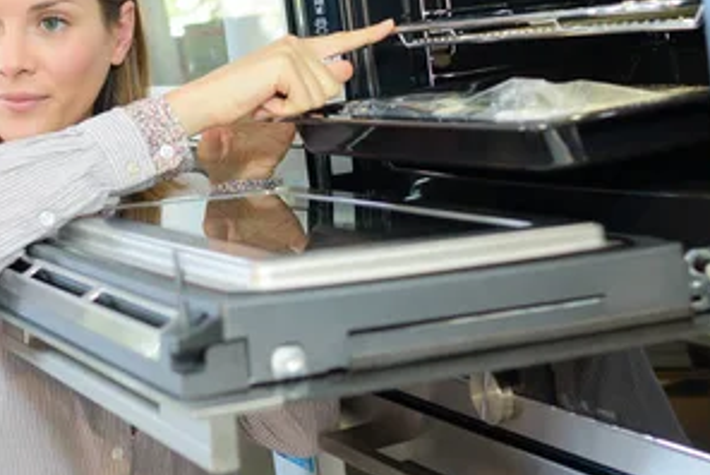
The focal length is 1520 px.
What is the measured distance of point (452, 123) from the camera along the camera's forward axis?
3.15 feet

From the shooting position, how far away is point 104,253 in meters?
0.91

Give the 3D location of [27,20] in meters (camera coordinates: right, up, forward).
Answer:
(-0.26, 0.17, 1.21)

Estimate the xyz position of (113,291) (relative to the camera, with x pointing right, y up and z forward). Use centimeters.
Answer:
(-13, -3, 81)

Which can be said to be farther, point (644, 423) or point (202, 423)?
point (644, 423)

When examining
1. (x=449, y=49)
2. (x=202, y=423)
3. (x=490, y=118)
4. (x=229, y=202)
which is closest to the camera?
(x=202, y=423)

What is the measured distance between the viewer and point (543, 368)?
104 cm

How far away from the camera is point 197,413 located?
674 mm

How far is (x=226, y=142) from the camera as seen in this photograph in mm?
1316

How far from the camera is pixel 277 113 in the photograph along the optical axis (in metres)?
1.11

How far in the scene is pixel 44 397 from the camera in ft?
3.77

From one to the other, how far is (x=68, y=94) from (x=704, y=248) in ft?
1.84

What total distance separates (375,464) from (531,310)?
465 millimetres

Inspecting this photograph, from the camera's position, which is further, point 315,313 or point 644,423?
point 644,423

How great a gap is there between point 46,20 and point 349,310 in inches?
23.7

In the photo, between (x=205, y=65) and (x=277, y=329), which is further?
(x=205, y=65)

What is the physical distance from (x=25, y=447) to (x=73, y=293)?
0.32 metres

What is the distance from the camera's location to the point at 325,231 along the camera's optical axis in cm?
92

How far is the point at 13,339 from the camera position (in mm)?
994

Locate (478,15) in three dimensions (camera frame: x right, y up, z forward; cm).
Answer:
(10, 18, 126)

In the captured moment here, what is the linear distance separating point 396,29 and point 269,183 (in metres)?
0.17

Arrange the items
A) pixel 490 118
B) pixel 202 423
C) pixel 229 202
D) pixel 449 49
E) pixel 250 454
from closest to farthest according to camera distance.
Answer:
pixel 202 423, pixel 490 118, pixel 229 202, pixel 449 49, pixel 250 454

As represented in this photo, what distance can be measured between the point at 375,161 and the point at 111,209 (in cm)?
36
